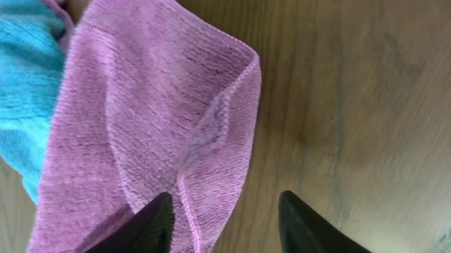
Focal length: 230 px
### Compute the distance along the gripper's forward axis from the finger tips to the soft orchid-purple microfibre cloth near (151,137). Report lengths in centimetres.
6.6

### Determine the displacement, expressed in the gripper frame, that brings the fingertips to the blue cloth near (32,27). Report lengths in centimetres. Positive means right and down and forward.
[-14.4, -6.7, 11.1]

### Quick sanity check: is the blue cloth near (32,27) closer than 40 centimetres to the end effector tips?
yes

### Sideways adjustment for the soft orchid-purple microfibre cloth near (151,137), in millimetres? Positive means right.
-49

